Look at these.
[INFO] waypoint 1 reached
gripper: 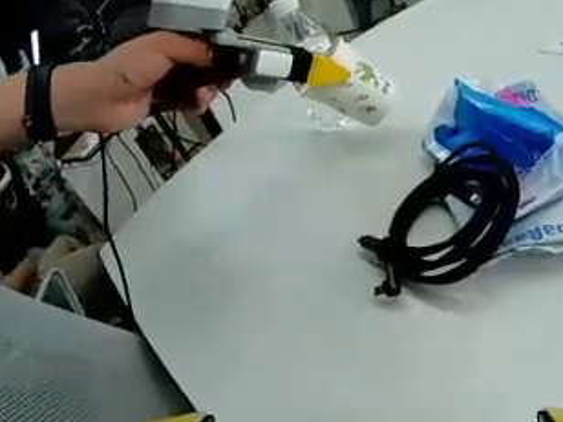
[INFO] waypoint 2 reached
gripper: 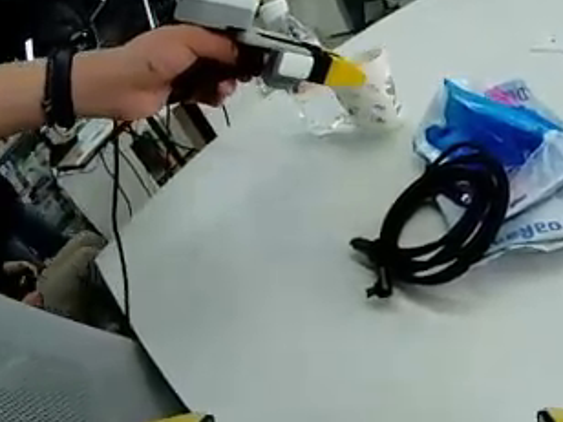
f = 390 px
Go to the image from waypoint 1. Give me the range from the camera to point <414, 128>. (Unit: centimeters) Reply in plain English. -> 38.5 centimeters from the camera.
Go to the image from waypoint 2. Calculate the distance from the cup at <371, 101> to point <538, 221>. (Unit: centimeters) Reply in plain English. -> 21.8 centimeters
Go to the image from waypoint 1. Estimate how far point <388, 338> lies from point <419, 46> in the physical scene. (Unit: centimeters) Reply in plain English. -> Estimated: 54.1 centimeters.
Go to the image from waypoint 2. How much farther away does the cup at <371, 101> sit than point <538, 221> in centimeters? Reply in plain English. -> Around 17.1 centimeters deeper.
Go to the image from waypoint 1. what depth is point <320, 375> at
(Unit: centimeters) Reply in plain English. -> It's about 22.1 centimeters away.
